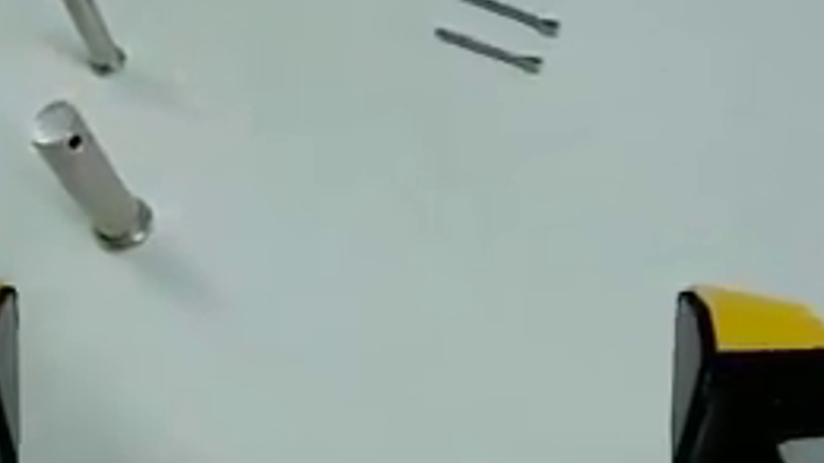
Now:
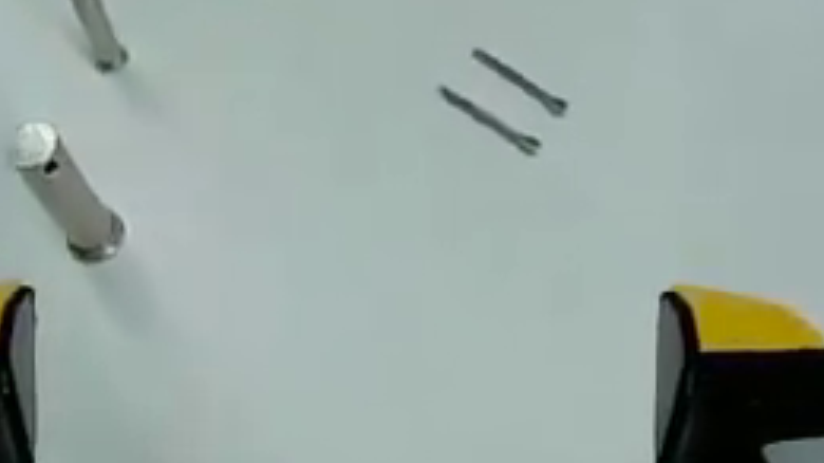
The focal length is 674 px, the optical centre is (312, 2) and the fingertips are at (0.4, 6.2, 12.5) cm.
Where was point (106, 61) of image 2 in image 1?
[103, 64]
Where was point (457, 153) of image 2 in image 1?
[457, 86]
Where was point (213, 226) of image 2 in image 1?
[238, 193]
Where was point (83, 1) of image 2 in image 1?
[77, 3]
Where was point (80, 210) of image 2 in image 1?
[105, 197]
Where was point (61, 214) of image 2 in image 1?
[86, 200]
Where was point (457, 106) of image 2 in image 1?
[453, 42]
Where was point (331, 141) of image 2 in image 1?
[338, 95]
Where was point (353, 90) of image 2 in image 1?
[351, 47]
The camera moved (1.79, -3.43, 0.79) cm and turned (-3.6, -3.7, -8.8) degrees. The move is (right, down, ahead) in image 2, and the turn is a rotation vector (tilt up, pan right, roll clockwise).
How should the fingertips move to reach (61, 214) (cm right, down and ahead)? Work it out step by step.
Match in image 1: (86, 200)
Lens distortion: too large to triangulate
Estimated depth ≈ 22.6 cm
Right of the camera ≈ -9.2 cm
Down from the camera ≈ 7.7 cm
From the fingertips = (right, down, depth) − fingertips = (-9.2, 7.7, 22.6) − (0.4, 6.2, 12.5) = (-9.6, 1.5, 10.1) cm
Would closing now pinch that exact spot? no
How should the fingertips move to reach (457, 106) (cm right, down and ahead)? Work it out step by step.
Match in image 1: (453, 42)
Lens distortion: small
Without the rotation = (453, 42) rotated by (3.6, 3.7, 8.8) degrees = (494, 25)
Shift in y = 25 − 106 = -81 px
Pixels from centre = 25 − 2 = 23 px
Depth = (focal length × move down − pixels from centre × move ahead) ÷ shift = (674 × (-3.43) − 23 × 0.79) ÷ (-81) = (-2311.82 − 18.17) ÷ (-81) = -2329.99 ÷ (-81) = 28.8 cm
Right of the camera = (x − centre x) × depth ÷ focal length = (457 − 312) × 28.8 ÷ 674 = 6.2 cm
Down from the camera = (y − centre y) × depth ÷ focal length = (106 − 2) × 28.8 ÷ 674 = 4.4 cm
From the fingertips = (right, down, depth) − fingertips = (6.2, 4.4, 28.8) − (0.4, 6.2, 12.5) = (5.8, -1.8, 16.3) cm
Would closing now pinch that exact spot? no
